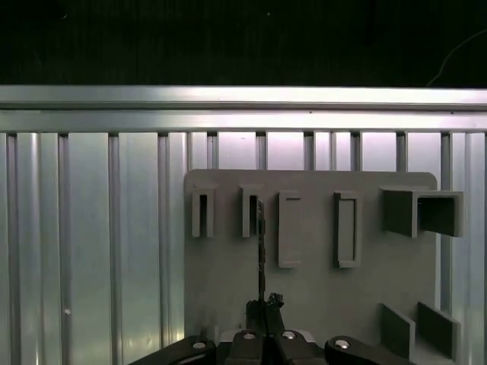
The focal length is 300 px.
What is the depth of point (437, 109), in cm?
25.4
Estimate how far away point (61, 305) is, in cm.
24.0
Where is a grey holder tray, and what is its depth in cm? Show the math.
Location: (351, 246)
Edges: (185, 265), (435, 269)
Size in pixels = √((435 - 185)² + (269 - 265)²) = 250 px
Physical size ≈ 20.6 cm
Depth = focal length × physical size / size in pixels = 300 × 20.6 / 250 = 24.7 cm
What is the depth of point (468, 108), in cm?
25.5
